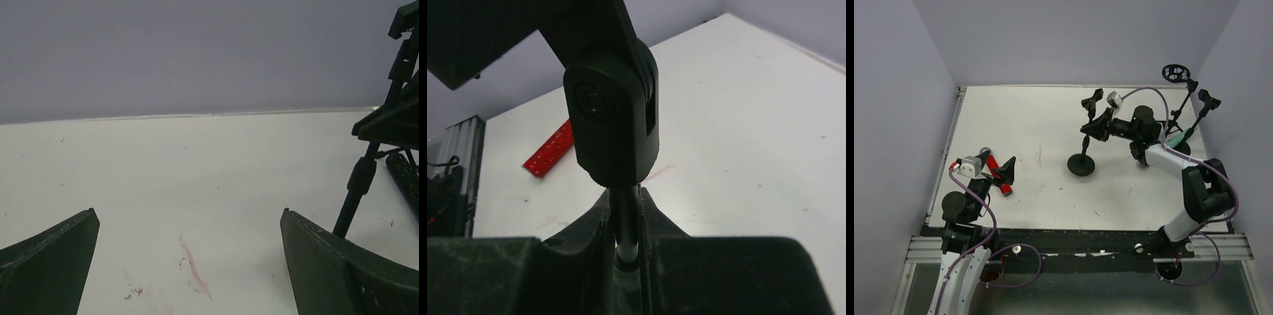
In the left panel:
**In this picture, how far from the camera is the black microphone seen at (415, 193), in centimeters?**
Depth: 61 cm.

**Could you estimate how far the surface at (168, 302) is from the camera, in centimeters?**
About 39 cm.

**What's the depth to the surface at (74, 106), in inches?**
27 in from the camera.

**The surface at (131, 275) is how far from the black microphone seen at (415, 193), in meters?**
Best guess: 0.54 m.

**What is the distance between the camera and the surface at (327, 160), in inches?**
The surface at (327, 160) sits about 28 in away.

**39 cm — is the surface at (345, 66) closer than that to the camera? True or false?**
False

